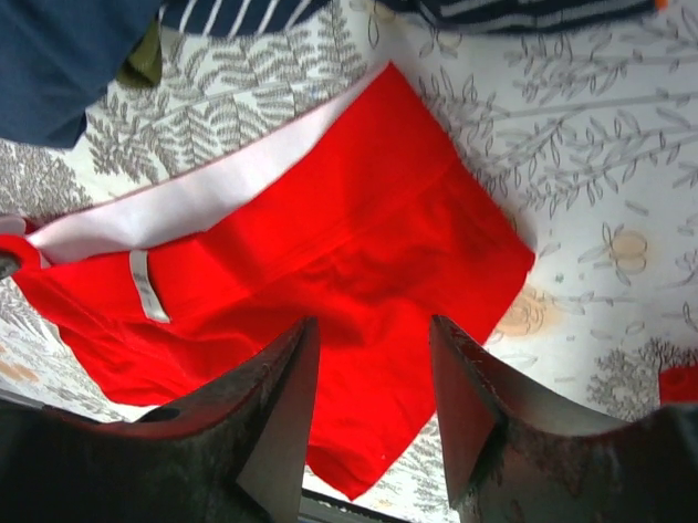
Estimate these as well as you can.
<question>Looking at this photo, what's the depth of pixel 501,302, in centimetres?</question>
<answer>About 17.6 cm</answer>
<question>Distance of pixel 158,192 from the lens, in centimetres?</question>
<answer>About 22.7 cm</answer>
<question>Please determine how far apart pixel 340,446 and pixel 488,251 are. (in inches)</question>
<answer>About 6.7 in</answer>
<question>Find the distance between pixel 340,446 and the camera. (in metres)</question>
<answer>About 0.281 m</answer>
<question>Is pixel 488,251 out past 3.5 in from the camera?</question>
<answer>Yes</answer>
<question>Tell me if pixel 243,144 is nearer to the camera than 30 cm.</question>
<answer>Yes</answer>
